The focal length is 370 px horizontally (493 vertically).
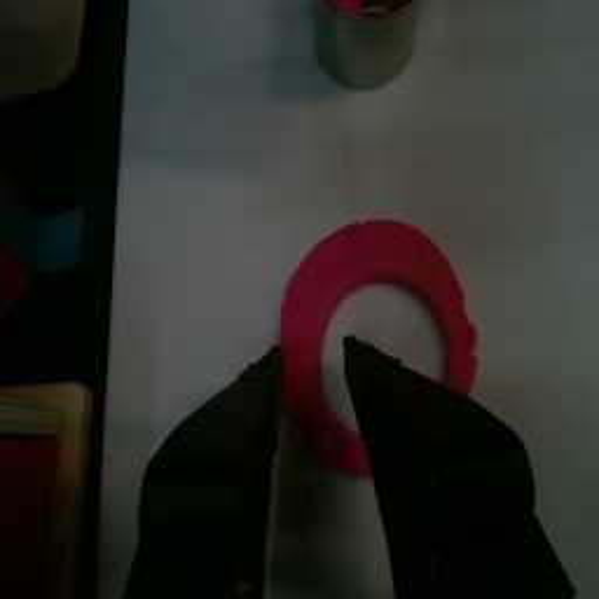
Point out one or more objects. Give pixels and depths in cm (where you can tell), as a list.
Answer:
- white board (211, 188): 18.6 cm
- pink dough ring (434, 293)

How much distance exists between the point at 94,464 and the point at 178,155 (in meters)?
0.12

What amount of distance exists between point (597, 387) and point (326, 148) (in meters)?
0.15

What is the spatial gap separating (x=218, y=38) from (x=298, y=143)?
2.74 inches

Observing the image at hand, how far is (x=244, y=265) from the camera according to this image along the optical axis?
0.18m

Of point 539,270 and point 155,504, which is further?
point 539,270

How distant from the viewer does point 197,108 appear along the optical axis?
0.20 meters

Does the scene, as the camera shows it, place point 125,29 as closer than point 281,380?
No

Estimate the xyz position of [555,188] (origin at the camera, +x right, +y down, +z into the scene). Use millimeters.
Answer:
(125, -41, 177)

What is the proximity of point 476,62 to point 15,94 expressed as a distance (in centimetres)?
25.7

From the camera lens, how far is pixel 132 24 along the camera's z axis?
21.1 cm

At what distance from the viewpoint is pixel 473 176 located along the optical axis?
0.18 meters

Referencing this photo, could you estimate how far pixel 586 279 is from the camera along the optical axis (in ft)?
0.55

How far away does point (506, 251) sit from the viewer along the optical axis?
0.17 m

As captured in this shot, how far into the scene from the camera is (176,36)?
20.8 cm

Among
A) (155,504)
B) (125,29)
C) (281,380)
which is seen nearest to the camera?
(155,504)

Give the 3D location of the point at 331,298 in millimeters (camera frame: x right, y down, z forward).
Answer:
(14, -1, 164)

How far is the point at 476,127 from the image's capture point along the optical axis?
18.5 centimetres
